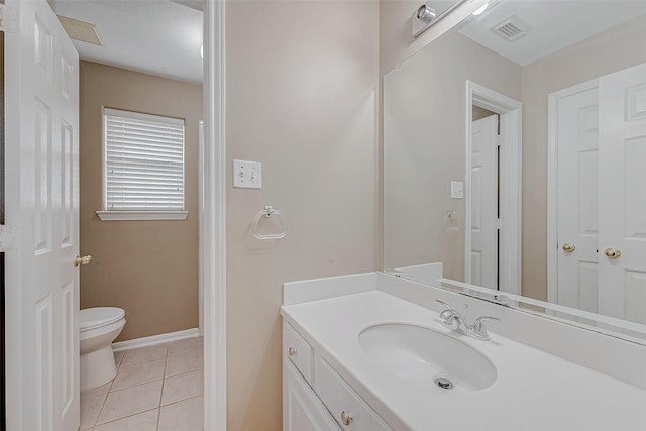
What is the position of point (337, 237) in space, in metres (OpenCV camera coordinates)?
(0.07, 0.11, 1.38)

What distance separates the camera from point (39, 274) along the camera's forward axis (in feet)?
3.43

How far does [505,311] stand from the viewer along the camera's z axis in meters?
0.91

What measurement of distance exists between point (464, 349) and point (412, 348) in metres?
0.20

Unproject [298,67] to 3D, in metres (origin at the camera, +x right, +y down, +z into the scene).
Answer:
(-0.11, -0.67, 1.27)

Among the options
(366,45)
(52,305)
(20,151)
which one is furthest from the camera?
(366,45)

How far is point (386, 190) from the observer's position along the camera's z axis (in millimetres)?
1439

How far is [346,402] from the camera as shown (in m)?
0.73

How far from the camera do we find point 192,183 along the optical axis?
2.61m

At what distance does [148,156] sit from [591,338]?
297 cm

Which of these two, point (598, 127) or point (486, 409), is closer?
point (486, 409)

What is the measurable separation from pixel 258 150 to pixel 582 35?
3.58ft

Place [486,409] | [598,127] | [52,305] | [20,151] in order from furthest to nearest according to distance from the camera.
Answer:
[52,305], [20,151], [598,127], [486,409]

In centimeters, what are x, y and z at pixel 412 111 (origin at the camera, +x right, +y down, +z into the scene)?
(42, -49, 132)

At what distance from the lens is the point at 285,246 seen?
4.09 ft

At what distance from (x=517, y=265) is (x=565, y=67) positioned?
62 centimetres

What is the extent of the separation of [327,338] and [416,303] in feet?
1.70

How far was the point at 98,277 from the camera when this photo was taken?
228 centimetres

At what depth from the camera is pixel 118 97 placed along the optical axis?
233cm

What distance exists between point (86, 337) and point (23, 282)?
1116 millimetres

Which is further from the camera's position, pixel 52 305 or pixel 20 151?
pixel 52 305

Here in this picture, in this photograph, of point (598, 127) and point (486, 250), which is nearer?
point (598, 127)

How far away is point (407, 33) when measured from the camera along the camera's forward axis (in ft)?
4.30
